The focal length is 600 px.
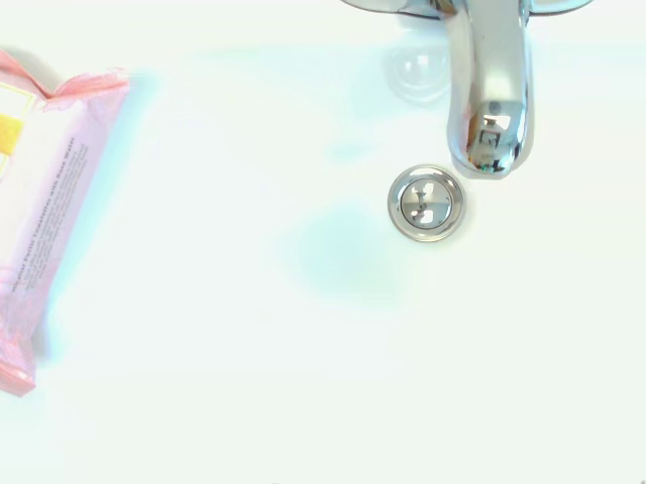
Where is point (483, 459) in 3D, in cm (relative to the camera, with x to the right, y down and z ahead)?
(11.5, 16.2, 46.0)

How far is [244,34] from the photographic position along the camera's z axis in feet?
1.633

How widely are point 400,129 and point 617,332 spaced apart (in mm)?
229

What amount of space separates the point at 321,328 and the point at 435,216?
0.126 m

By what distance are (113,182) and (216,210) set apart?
0.281ft

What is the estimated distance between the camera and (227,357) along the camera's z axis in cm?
47.7

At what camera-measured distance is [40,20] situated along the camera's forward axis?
1.656 ft

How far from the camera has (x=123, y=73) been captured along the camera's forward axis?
49.1 cm

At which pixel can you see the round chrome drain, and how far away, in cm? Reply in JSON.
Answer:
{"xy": [427, 205], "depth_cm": 47.6}

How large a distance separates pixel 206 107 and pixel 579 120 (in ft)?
0.977

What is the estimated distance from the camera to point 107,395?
477mm

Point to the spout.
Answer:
(491, 90)

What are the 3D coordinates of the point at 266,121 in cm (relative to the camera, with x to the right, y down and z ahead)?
(-5.3, -10.1, 49.3)

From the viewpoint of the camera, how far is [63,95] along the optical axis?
480 millimetres

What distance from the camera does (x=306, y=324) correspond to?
47.7 cm

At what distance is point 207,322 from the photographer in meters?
0.481
